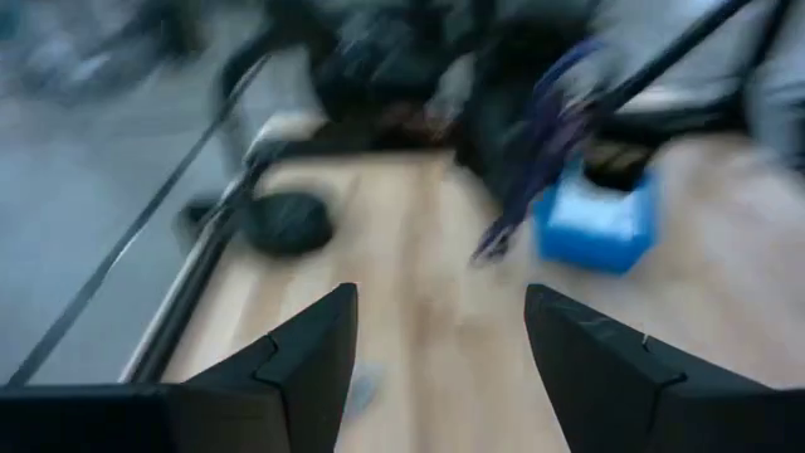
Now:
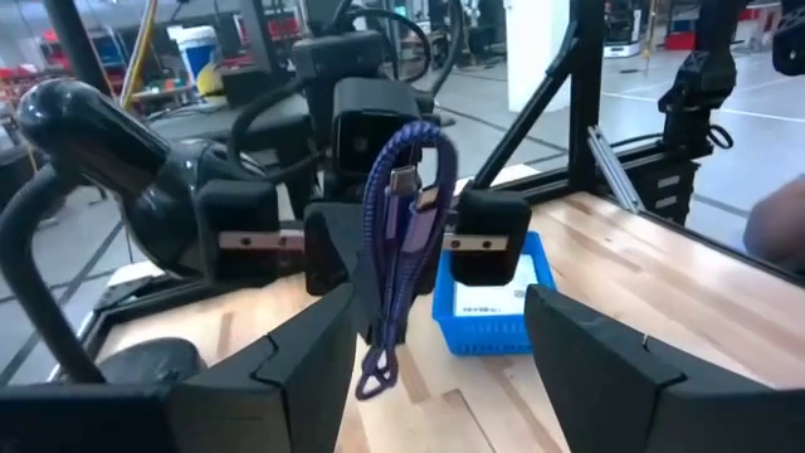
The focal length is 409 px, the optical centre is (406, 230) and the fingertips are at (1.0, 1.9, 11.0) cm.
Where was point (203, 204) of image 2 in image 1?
[372, 85]
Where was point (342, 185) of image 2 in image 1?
[500, 75]
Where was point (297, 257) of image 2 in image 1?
[450, 133]
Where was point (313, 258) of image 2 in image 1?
[463, 137]
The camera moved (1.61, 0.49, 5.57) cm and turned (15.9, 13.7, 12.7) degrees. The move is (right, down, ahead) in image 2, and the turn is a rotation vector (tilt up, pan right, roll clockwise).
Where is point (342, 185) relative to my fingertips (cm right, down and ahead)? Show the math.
Match in image 1: (500, 75)
Lens distortion: small
With the camera's turn undone = (500, 75) rotated by (-15.9, -13.7, -12.7) degrees = (377, 192)
Disparity in x = 377 - 342 = 35 px
Pixels from centre = 377 - 406 = -29 px
Depth = (focal length * move right - pixels from centre * move ahead) / disparity = (409 * 1.61 - (-29) * 5.57) / 35 = (658.49 - (-161.53)) / 35 = 820.02 / 35 = 23.4 cm
Right of the camera = (x - centre x) * depth / focal length = (342 - 406) * 23.4 / 409 = -3.7 cm
Down from the camera = (y - centre y) * depth / focal length = (185 - 230) * 23.4 / 409 = -2.6 cm
Offset = (right, down, depth) - fingertips = (-3.7, -2.6, 23.4) - (1.0, 1.9, 11.0) = (-4.7, -4.5, 12.4) cm
If I closed now, would that point be between the fingertips? no
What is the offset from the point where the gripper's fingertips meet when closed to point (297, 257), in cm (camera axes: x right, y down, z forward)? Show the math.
Match in image 1: (450, 133)
Lens distortion: small
With the camera's turn undone = (450, 133) rotated by (-15.9, -13.7, -12.7) degrees = (342, 251)
Disparity in x = 342 - 297 = 45 px
Pixels from centre = 342 - 406 = -64 px
Depth = (focal length * move right - pixels from centre * move ahead) / disparity = (409 * 1.61 - (-64) * 5.57) / 45 = (658.49 - (-356.48)) / 45 = 1014.97 / 45 = 22.6 cm
Right of the camera = (x - centre x) * depth / focal length = (297 - 406) * 22.6 / 409 = -6.0 cm
Down from the camera = (y - centre y) * depth / focal length = (257 - 230) * 22.6 / 409 = 1.5 cm
Offset = (right, down, depth) - fingertips = (-6.0, 1.5, 22.6) - (1.0, 1.9, 11.0) = (-7.0, -0.4, 11.6) cm
If I closed now, would that point be between the fingertips? no
